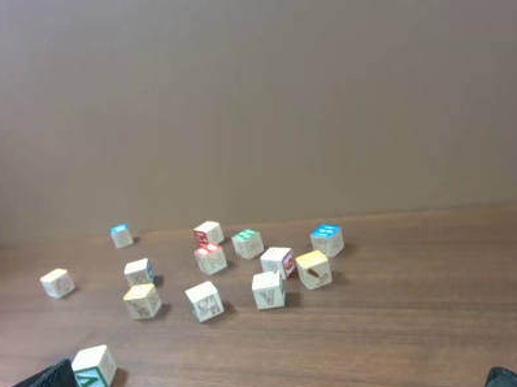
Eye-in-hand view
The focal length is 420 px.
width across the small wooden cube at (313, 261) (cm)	3.6
